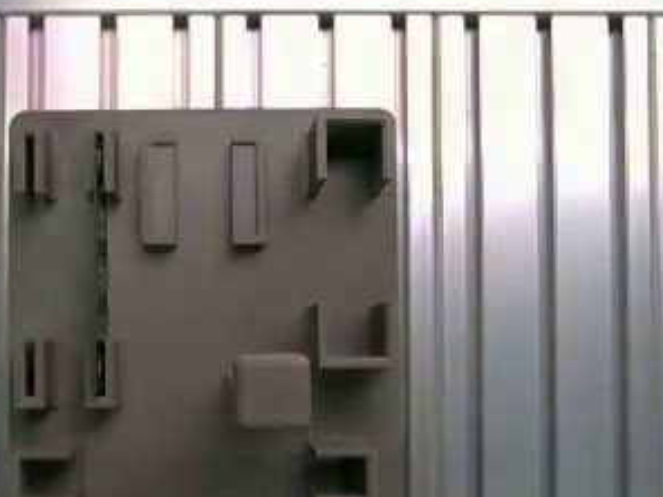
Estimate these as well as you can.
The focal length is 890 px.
The image puts pixel (637, 70) at a depth of 520 millimeters.
From where the picture was taken, pixel (637, 166) is about 513 millimeters away.
The camera is separated from pixel (240, 260) by 467 millimeters.
